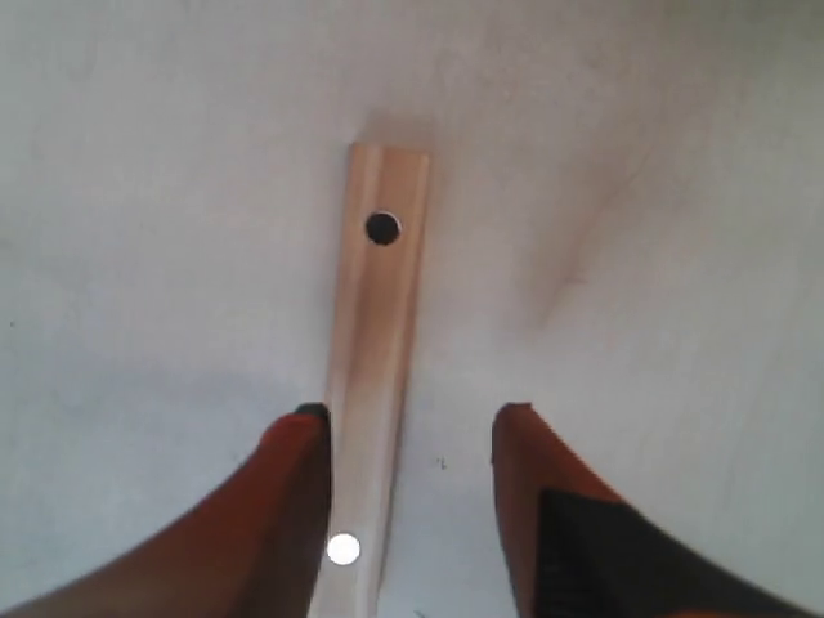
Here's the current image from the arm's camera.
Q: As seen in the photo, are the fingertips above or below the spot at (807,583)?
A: The fingertips appear above the spot at (807,583) in the photo.
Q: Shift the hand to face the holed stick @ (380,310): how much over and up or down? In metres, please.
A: Move the gripper 0.009 metres left and 0.014 metres up.
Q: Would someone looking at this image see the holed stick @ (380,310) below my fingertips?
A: No.
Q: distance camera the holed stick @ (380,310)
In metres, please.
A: Roughly 0.146 metres from the viewpoint.
